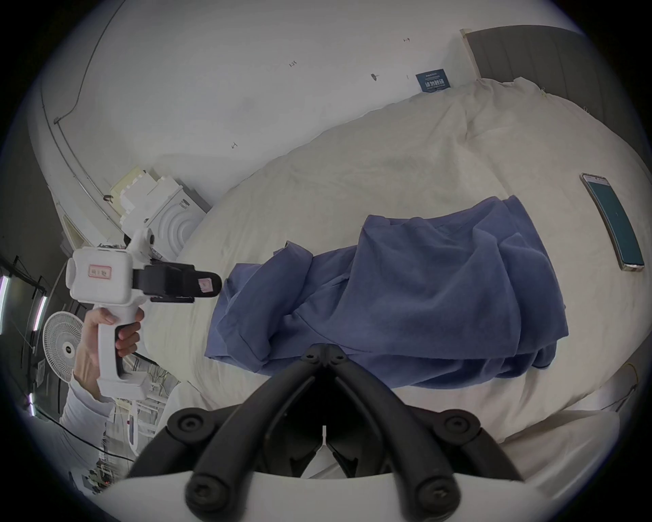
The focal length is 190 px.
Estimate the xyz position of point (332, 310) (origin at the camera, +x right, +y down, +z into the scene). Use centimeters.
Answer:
(0.6, 4.7, 18.1)

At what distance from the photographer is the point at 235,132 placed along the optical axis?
1004 mm

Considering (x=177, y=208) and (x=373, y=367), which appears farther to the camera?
(x=177, y=208)

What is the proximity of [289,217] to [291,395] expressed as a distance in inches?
14.71

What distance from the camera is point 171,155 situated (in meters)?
1.112

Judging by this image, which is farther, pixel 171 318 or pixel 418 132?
pixel 171 318

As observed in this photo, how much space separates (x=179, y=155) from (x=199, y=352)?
64.45 inches

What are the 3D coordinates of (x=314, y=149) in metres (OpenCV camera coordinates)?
(-0.047, -0.450, 0.695)

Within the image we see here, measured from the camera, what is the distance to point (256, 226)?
0.471 m

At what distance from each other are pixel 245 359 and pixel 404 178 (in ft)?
1.098

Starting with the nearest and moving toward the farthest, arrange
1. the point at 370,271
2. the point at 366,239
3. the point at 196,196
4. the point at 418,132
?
the point at 370,271, the point at 366,239, the point at 418,132, the point at 196,196

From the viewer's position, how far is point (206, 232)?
0.829 m

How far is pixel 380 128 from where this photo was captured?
497 millimetres

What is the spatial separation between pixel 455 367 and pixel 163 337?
727 mm

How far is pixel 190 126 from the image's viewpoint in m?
0.937

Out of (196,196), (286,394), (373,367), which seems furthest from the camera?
(196,196)

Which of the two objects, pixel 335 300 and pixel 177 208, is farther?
pixel 177 208

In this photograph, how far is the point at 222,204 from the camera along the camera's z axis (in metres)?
1.041

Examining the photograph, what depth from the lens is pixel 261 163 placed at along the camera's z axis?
1.174m

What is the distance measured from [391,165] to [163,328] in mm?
810

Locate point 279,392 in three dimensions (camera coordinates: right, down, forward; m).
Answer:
(-0.017, 0.049, 0.060)

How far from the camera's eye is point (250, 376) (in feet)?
0.693

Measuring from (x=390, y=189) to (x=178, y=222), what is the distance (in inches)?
60.23
